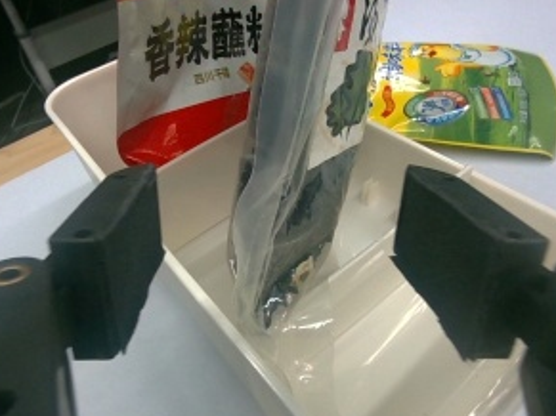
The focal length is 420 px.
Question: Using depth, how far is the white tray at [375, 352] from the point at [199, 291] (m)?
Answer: 0.11 m

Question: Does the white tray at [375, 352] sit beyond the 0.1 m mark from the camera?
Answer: yes

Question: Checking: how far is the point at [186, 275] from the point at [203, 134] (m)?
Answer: 0.13 m or so.

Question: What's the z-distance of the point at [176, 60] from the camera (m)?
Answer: About 0.21 m from the camera.

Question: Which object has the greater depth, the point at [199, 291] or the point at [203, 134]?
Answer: The point at [203, 134], I'd say.

